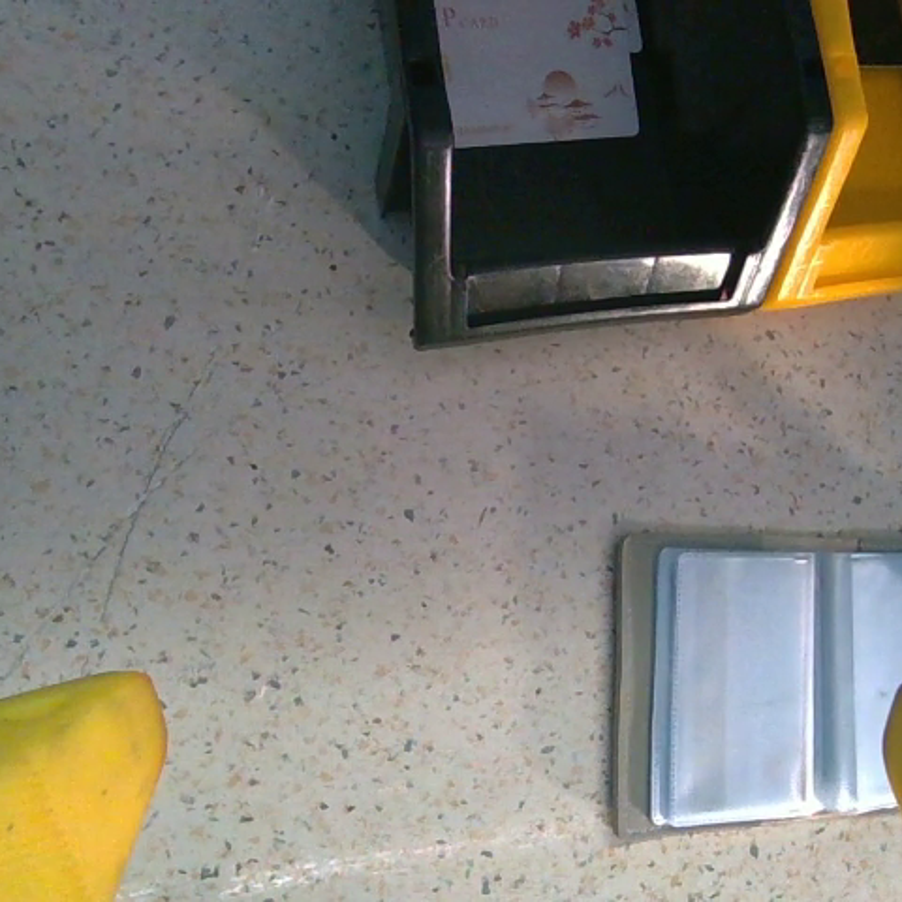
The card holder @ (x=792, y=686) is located 20.5 centimeters from the end effector's fingertips.
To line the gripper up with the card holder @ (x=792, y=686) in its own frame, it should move 9.8 centimeters to the right and 12.4 centimeters down.
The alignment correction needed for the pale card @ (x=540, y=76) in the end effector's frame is 0.5 centimeters to the right and 7.4 centimeters up.
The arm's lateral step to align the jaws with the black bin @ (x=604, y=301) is 2.5 centimeters to the right.
